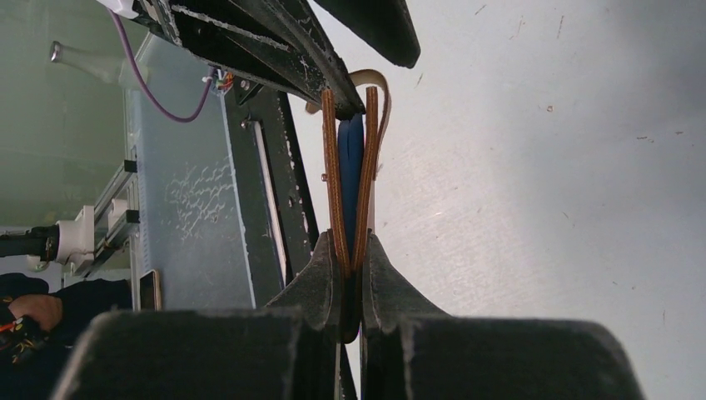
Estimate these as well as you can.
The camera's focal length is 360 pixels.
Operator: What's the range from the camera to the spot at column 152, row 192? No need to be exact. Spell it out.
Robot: seven hundred twenty-seven millimetres
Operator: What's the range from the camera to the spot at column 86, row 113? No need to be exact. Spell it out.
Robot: one thousand two hundred thirty-seven millimetres
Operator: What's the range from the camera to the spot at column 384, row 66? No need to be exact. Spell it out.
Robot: three hundred fifty-one millimetres
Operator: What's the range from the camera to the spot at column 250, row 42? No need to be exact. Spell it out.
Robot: one hundred forty-six millimetres
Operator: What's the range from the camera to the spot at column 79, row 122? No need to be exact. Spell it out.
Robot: one thousand two hundred sixty-seven millimetres
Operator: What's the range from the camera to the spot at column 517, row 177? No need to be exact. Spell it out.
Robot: two hundred fifty-eight millimetres
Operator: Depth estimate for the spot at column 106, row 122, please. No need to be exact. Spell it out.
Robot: one thousand three hundred two millimetres
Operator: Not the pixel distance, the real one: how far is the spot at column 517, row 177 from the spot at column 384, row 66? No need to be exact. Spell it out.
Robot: one hundred seventy-three millimetres
